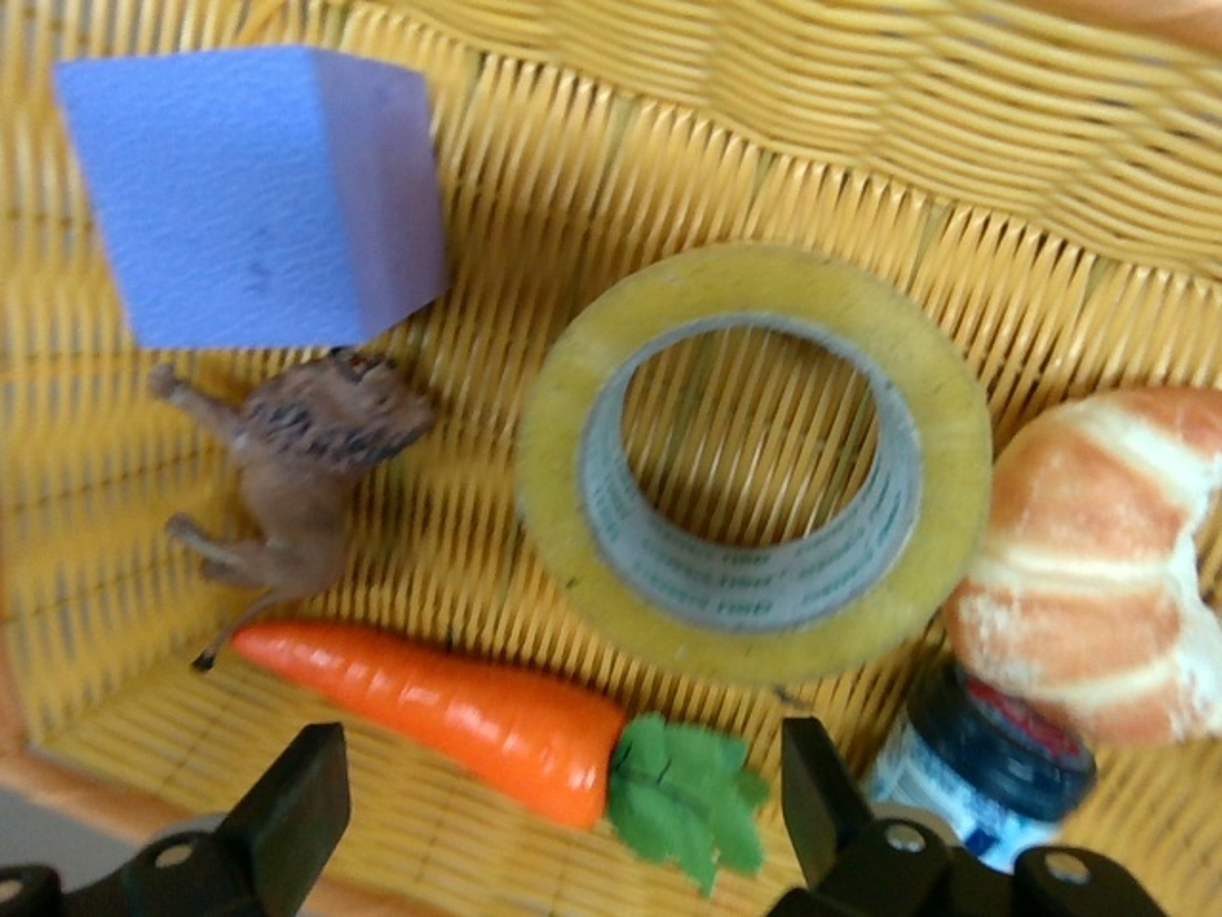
Query: Pulling a string tight with the tape as the anchor and the cube at (260, 180) as the far end, which way does it stretch in the image, right or left?
Result: left
Query: To crop the tape out of the photo while keeping the cube at (260, 180), which edge should you trim from: top or bottom?
Result: bottom
Query: If rows were numbered upward starting from the bottom edge, which of the tape or the cube at (260, 180) would be in a lower-numbered row?
Result: the tape
Query: The arm nudges the cube at (260, 180) directly toward the tape. In which image direction does the cube at (260, 180) move, left or right?
Result: right
